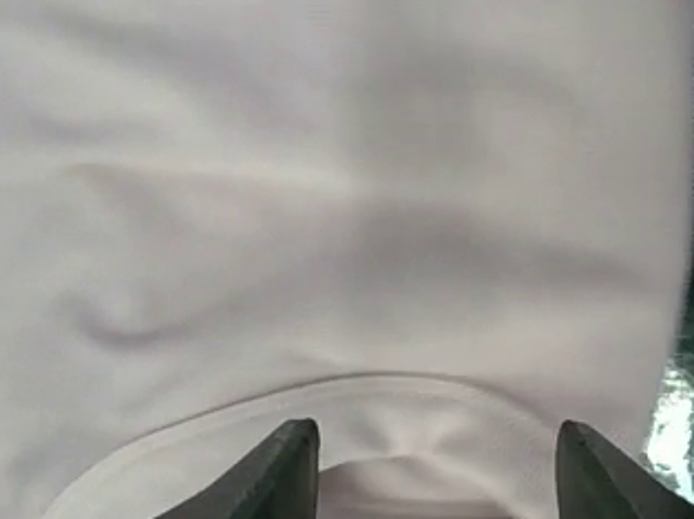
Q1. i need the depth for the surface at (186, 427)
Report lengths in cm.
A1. 25.7 cm

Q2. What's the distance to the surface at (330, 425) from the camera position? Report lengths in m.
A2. 0.237 m

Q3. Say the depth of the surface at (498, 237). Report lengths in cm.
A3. 21.9 cm

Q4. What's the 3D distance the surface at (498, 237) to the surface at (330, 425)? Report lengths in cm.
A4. 6.9 cm

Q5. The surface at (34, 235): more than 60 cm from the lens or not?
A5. no

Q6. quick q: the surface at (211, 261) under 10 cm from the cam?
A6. no

